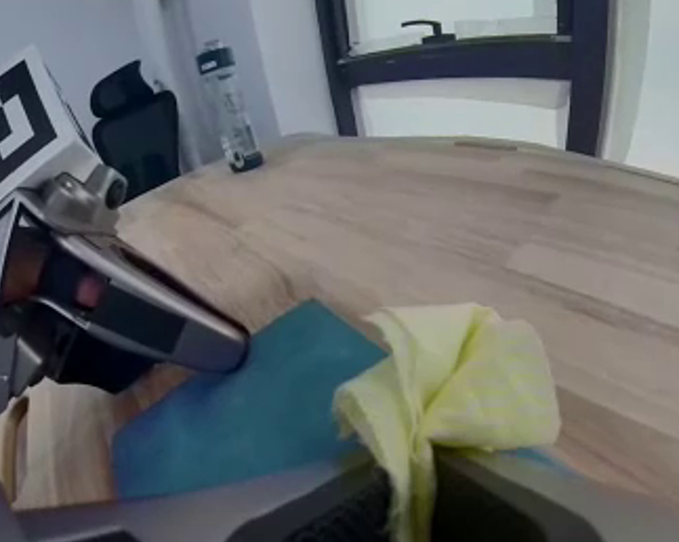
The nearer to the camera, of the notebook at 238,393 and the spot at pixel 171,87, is the notebook at 238,393.
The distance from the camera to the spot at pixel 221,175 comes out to 68.6cm.
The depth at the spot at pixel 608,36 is 41.6cm.
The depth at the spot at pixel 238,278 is 28.2cm.
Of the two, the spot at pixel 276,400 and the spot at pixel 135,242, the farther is the spot at pixel 135,242.
